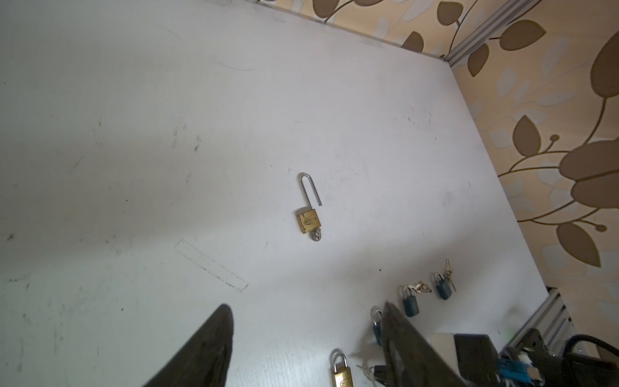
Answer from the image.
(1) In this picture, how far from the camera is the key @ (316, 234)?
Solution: 12.3 in, roughly.
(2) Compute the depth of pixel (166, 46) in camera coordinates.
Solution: It's roughly 11.9 in from the lens.
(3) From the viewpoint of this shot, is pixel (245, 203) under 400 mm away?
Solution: Yes
